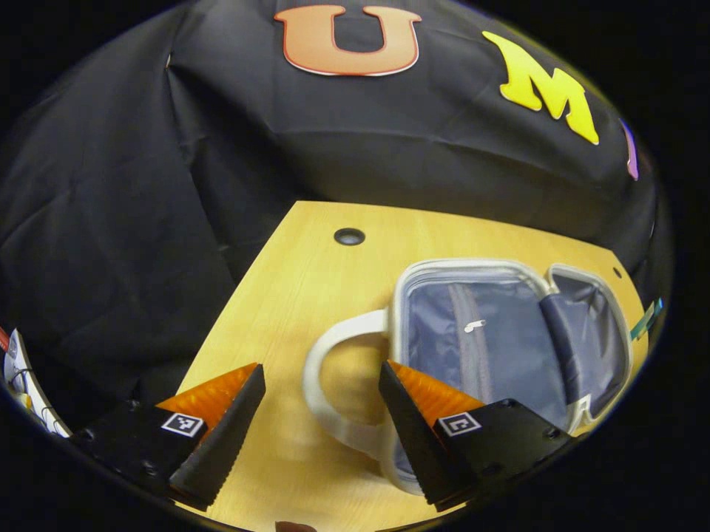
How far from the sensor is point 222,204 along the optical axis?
523mm

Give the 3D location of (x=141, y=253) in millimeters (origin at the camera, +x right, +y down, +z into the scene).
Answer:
(-519, -40, 406)

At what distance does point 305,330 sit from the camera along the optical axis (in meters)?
0.244

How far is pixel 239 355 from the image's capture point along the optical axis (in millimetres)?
207

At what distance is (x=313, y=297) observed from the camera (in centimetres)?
28.6

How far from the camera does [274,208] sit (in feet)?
1.738

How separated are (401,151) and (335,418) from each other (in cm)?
48.1

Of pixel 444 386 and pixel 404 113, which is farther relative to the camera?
pixel 404 113

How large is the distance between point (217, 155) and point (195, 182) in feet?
0.364

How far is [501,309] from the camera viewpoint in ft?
0.710

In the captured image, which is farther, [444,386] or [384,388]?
[384,388]

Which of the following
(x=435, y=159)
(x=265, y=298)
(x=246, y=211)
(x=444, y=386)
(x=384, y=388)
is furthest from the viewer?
(x=246, y=211)

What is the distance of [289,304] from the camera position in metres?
0.274

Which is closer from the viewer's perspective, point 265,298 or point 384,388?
point 384,388

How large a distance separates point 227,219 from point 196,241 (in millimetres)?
110

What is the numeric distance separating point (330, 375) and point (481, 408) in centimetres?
15.7

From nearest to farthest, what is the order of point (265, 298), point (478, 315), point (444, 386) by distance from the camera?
point (444, 386) → point (478, 315) → point (265, 298)

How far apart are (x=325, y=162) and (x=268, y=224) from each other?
238 mm

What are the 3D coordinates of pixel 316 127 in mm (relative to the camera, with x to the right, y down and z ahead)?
(-67, -309, 386)

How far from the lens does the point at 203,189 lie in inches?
19.28

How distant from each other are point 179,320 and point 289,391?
0.589m

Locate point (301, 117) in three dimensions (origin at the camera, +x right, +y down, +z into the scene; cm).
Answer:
(-9.5, -33.2, 37.2)

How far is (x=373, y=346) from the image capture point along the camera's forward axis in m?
0.228
